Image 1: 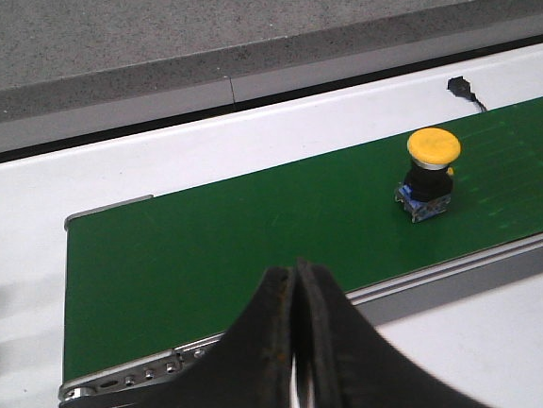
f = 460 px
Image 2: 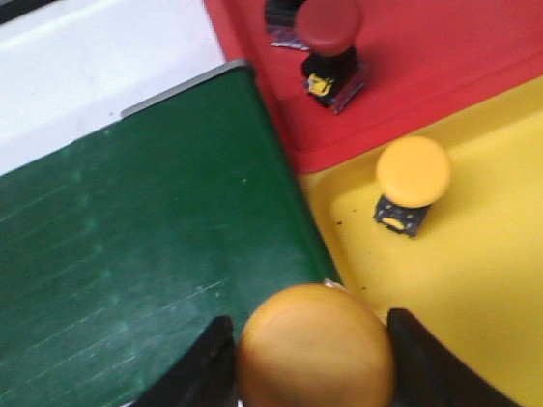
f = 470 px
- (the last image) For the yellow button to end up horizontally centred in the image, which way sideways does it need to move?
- left
